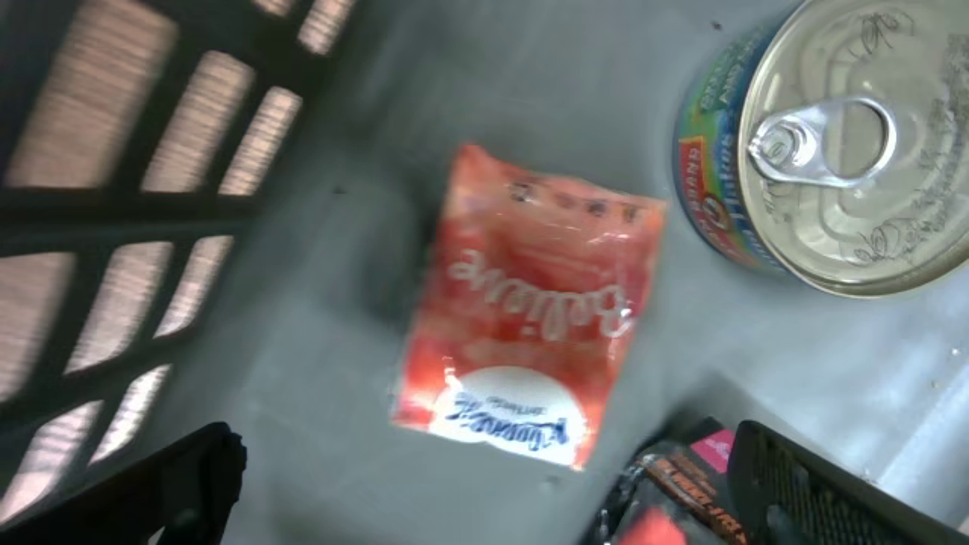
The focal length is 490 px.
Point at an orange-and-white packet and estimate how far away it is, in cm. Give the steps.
Pixel: (539, 280)
Endpoints: (496, 445), (564, 177)
Span in pixels = sqrt((564 - 496)^2 + (445 - 177)^2) = 276 px
Actual span ≈ 6.6 cm
Depth = focal length * actual span / span in pixels = 490 * 6.6 / 276 = 11.7 cm
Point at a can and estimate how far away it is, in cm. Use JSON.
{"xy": [819, 150], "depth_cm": 11.3}
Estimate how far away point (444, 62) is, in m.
0.130
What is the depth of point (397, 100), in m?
0.131
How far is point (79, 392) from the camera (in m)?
0.094
